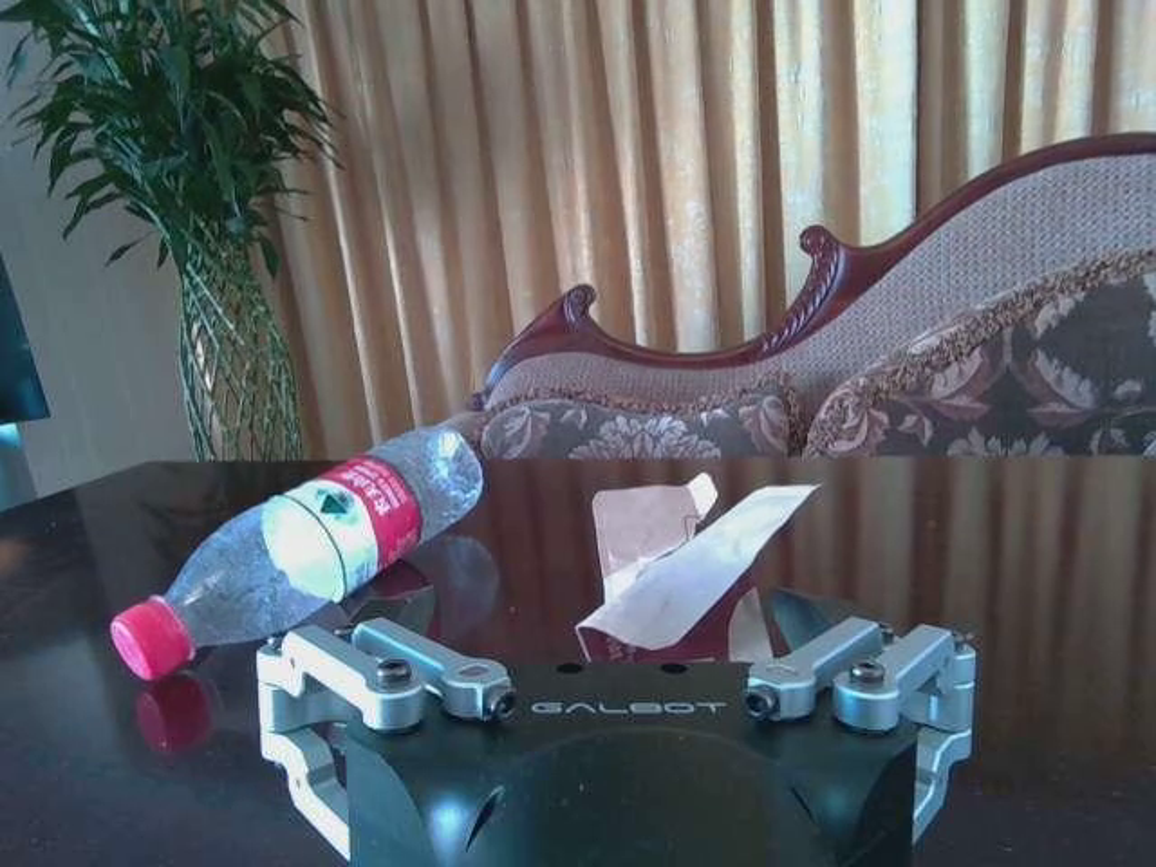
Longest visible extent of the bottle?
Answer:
20.6 cm
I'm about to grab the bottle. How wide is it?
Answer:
6.1 cm
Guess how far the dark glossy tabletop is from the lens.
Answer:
34.5 cm
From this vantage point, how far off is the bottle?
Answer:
34.4 cm
